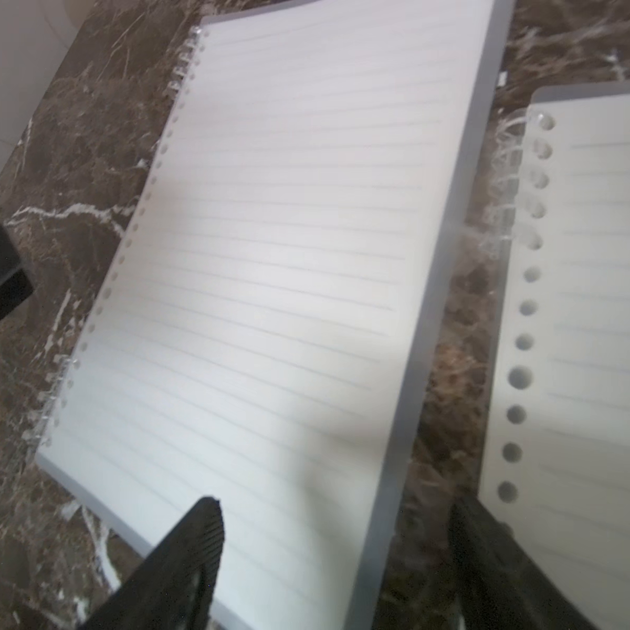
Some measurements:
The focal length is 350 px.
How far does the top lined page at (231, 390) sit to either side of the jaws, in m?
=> left 0.044 m
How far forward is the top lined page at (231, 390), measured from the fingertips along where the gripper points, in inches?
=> 2.2 in
